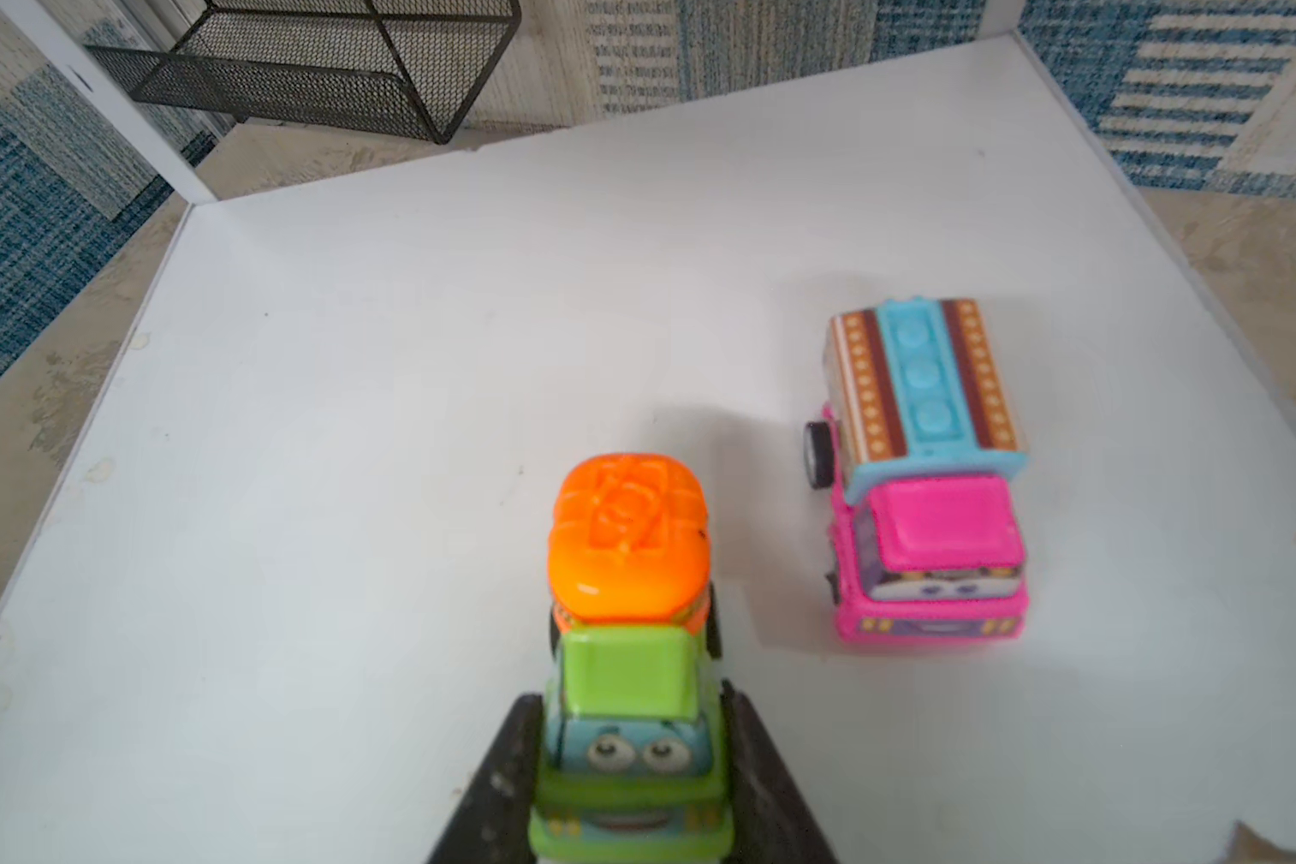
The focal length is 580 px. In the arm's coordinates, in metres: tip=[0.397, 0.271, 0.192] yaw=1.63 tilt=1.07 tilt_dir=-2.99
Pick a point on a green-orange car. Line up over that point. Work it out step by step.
Green-orange car: pixel (624, 577)
Where the gripper would land: (624, 736)
Error right in the image ≈ 0.004 m
Error up in the image ≈ 0.016 m
Image right, in the arm's axes = (cos(yaw), sin(yaw)) = (cos(1.63), sin(1.63)) = (-0.059, 0.998)
Image up, in the arm's axes = (-sin(yaw), cos(yaw)) = (-0.998, -0.059)
Move = error right * image right + error up * image up = 0.004 * (-0.059, 0.998) + 0.016 * (-0.998, -0.059) = (-0.016, 0.003) m
Goal = tip + move = (0.397, 0.271) + (-0.016, 0.003) = (0.381, 0.274) m
Length of the move = sqrt((-0.016)^2 + 0.003^2) = 0.016 m
Lined up before the move (within 0.02 m)? 0.016 < 0.02, so yes
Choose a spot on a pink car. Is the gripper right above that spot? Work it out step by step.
Pink car: pixel (925, 487)
Where the gripper would land: (624, 736)
Error right in the image ≈ 0.050 m
Error up in the image ≈ 0.027 m
Image right, in the arm's axes = (cos(yaw), sin(yaw)) = (cos(1.63), sin(1.63)) = (-0.059, 0.998)
Image up, in the arm's axes = (-sin(yaw), cos(yaw)) = (-0.998, -0.059)
Move = error right * image right + error up * image up = 0.050 * (-0.059, 0.998) + 0.027 * (-0.998, -0.059) = (-0.030, 0.048) m
Goal = tip + move = (0.397, 0.271) + (-0.030, 0.048) = (0.367, 0.319) m
Length of the move = sqrt((-0.030)^2 + 0.048^2) = 0.057 m
Lined up (within 0.02 m)? 0.057 >= 0.02, so no
